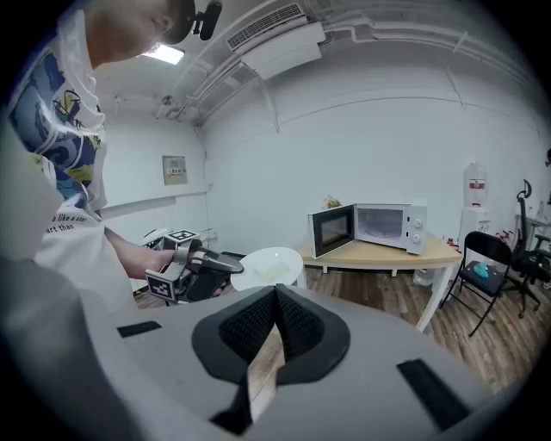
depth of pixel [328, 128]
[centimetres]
131.3cm
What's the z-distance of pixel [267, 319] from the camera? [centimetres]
8.8cm
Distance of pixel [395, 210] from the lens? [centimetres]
55.2cm
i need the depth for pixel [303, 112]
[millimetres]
1416mm
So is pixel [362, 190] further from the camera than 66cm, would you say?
yes
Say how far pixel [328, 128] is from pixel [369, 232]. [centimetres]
130.3cm
